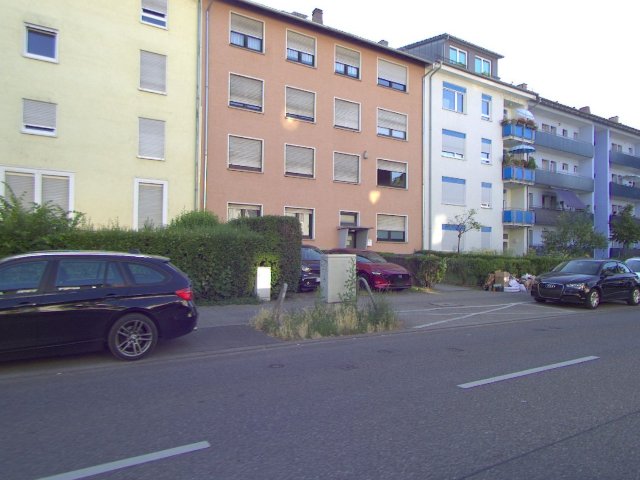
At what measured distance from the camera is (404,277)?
14448 millimetres

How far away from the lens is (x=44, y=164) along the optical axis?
14.9m

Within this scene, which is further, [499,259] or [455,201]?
[455,201]

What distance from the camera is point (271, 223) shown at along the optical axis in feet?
37.7

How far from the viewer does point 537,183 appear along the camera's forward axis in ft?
111

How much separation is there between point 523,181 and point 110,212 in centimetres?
2778

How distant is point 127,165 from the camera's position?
54.0 ft

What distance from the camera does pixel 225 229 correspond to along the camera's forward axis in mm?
10893

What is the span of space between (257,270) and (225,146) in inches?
365

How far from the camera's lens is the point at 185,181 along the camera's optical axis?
58.1 feet

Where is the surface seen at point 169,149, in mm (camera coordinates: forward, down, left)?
(17366, -3659, 6386)

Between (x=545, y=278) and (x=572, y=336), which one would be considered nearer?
(x=572, y=336)

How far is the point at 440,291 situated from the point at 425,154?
13.5 metres

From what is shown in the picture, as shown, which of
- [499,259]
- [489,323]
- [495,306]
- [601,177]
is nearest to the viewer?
[489,323]

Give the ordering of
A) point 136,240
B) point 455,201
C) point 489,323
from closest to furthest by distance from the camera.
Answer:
1. point 489,323
2. point 136,240
3. point 455,201

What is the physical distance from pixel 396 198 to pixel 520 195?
12.3m

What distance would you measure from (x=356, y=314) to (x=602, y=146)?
38.9 meters

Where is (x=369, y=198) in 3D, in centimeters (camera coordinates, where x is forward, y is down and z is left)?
(2320, -219, -270)

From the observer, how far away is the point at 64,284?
20.7 feet

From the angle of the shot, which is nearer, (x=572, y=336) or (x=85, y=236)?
(x=572, y=336)

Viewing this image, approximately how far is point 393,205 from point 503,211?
32.0 ft

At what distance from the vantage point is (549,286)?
12.7 m

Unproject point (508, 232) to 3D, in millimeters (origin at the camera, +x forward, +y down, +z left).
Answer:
(31805, -504, -14043)
